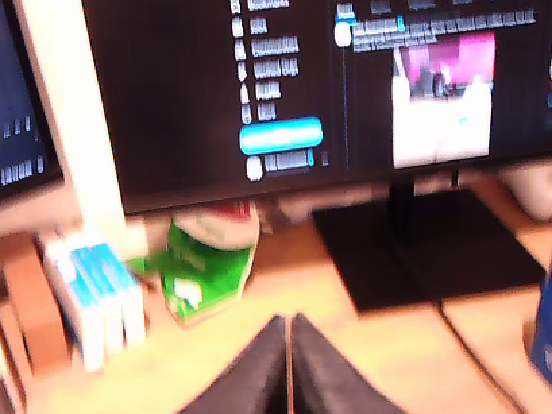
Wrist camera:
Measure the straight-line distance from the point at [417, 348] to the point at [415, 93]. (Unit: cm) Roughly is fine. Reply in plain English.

The point at [417, 348] and the point at [415, 93] are 20 cm apart.

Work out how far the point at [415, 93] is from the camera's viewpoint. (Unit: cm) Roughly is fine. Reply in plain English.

Looking through the camera, the point at [415, 93] is about 48 cm away.

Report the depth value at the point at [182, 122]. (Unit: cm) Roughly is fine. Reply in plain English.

From the viewpoint of this photo, the point at [182, 122] is 45 cm away.

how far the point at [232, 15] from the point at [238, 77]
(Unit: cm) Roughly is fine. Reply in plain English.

The vector from the point at [232, 15] to the point at [238, 77] has a length of 4 cm.

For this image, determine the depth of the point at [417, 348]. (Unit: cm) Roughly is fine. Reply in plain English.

The point at [417, 348] lies at roughly 49 cm from the camera.

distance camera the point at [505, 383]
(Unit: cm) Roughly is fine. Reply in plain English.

The point at [505, 383] lies at roughly 45 cm from the camera.

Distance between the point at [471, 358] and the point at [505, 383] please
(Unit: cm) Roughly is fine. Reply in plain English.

The 3D distance between the point at [471, 358] and the point at [505, 383] comes to 3 cm.

